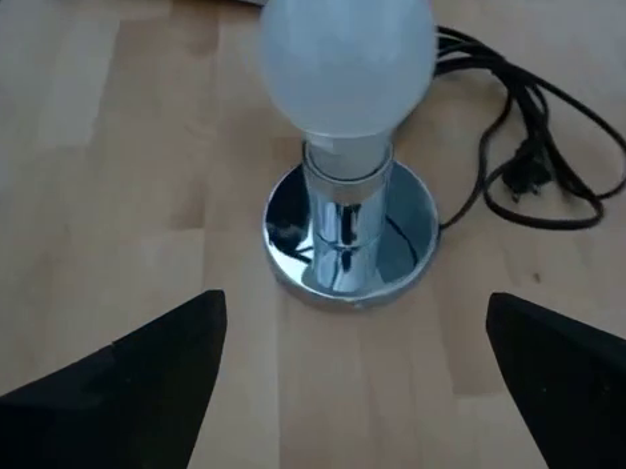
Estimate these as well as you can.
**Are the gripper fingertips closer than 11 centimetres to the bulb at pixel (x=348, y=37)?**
Yes.

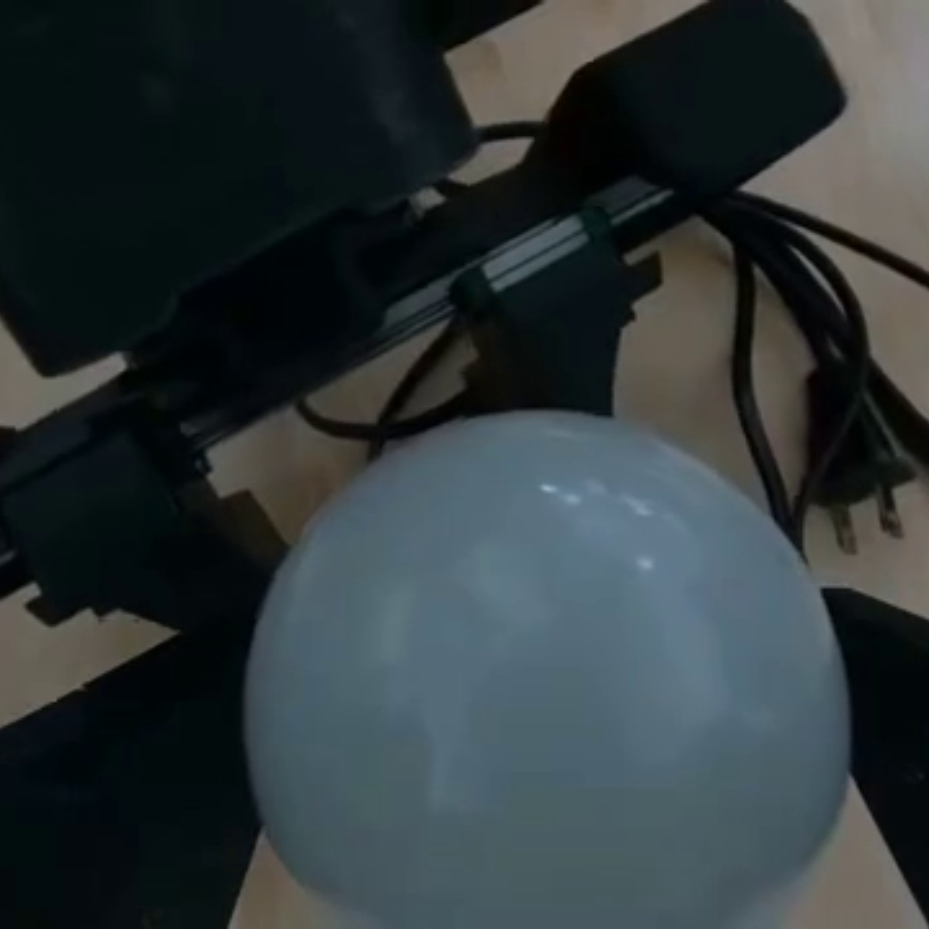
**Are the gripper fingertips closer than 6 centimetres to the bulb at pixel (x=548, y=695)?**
Yes.

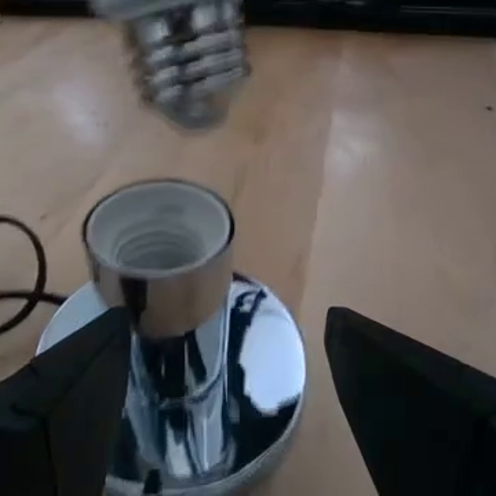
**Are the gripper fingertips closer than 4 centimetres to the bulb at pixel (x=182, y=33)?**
No.

